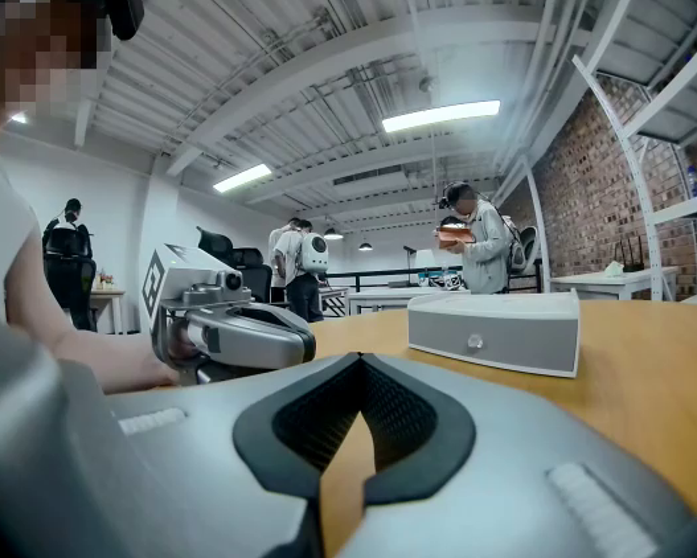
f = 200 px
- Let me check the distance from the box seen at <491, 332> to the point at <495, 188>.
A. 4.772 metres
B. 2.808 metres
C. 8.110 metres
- A
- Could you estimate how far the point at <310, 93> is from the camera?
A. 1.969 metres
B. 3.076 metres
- A
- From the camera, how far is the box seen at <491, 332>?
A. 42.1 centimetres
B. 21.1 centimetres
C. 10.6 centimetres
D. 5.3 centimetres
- B
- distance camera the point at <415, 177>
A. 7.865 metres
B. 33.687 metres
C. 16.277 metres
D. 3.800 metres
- D
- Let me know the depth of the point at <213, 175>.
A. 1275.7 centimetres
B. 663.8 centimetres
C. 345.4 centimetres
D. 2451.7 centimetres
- C
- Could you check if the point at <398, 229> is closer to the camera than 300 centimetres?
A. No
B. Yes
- A
